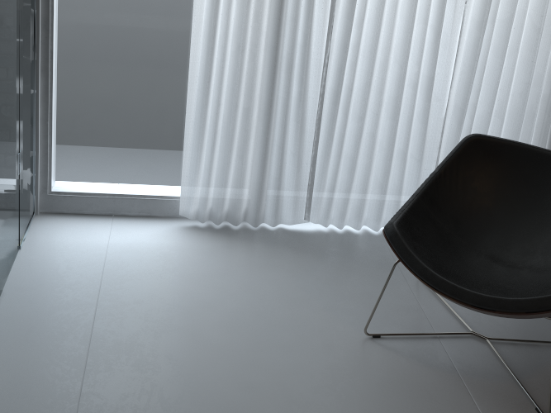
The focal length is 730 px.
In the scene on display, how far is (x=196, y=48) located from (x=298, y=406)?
157cm

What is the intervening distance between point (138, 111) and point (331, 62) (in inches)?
36.4

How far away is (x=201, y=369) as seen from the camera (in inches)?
101

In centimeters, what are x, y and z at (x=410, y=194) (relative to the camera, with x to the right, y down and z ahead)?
(66, -6, 359)

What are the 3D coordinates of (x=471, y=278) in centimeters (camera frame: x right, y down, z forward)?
(72, 26, 274)

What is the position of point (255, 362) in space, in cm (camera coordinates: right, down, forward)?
(-7, 53, 262)

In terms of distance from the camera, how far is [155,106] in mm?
3368

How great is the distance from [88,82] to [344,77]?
3.83 feet

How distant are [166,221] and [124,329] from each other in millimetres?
885

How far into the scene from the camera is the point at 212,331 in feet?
9.05

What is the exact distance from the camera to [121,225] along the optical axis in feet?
11.3

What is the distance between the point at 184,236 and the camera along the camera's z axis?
11.1ft

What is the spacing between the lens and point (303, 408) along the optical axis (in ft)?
7.99

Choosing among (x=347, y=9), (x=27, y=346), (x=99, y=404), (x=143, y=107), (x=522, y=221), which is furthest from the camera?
(x=143, y=107)

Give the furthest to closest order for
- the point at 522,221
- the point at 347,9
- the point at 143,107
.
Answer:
1. the point at 143,107
2. the point at 347,9
3. the point at 522,221

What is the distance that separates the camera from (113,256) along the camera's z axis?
10.4ft

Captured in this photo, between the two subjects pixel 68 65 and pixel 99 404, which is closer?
pixel 99 404

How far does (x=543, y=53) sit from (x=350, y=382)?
183 cm

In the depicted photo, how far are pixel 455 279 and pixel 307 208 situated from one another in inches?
40.8

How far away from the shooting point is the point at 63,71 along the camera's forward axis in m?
3.24

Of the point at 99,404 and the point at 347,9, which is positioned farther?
the point at 347,9

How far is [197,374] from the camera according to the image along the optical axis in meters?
2.53

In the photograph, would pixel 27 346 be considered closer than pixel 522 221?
Yes
